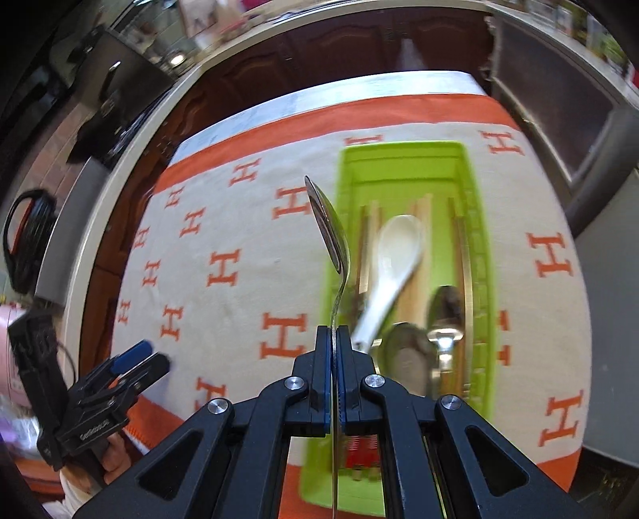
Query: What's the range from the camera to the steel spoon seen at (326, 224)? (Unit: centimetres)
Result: 14.0
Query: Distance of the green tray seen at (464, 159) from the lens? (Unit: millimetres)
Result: 177
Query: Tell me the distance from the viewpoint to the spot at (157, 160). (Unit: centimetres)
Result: 52.0
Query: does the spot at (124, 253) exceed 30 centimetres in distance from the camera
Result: yes
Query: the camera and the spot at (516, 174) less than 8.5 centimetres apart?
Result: no
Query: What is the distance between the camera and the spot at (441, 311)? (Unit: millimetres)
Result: 166
